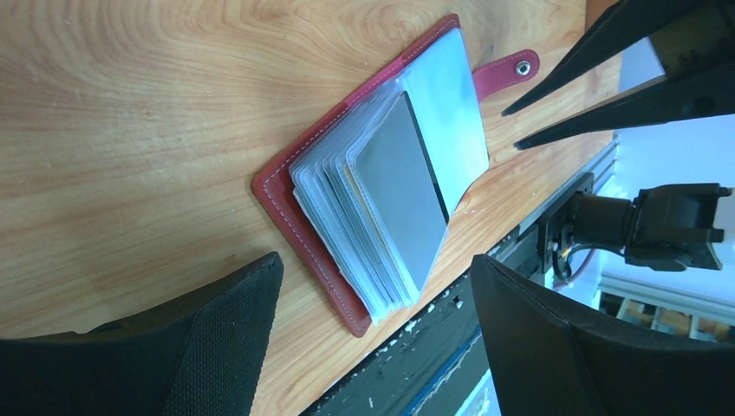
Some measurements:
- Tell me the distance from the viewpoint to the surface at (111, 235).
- Maybe 10.7 cm.
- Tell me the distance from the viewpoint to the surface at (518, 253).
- Maybe 37.2 cm.
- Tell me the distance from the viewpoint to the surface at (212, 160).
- Maybe 12.6 cm.
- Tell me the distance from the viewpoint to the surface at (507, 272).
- Maybe 11.8 cm.
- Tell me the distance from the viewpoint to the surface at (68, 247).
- Maybe 10.0 cm.
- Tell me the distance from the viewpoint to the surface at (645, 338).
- Maybe 6.6 cm.
